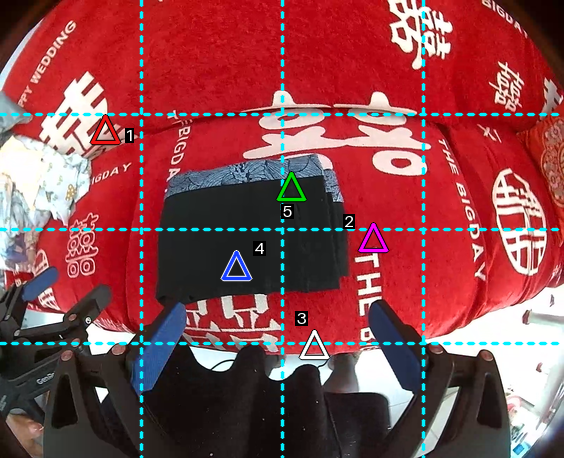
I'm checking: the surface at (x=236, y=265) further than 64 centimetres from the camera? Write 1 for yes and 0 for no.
0
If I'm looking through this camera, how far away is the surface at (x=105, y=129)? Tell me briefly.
It's about 39 centimetres away.
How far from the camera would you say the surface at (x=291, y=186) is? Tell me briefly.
29 centimetres from the camera.
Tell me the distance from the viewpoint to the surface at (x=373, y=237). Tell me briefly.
The surface at (x=373, y=237) sits about 33 centimetres away.
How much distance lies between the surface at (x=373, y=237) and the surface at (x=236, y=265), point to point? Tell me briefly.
22 centimetres
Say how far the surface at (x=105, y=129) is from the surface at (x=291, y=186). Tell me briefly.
I'd say 54 centimetres.
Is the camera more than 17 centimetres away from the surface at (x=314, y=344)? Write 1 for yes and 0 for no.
1
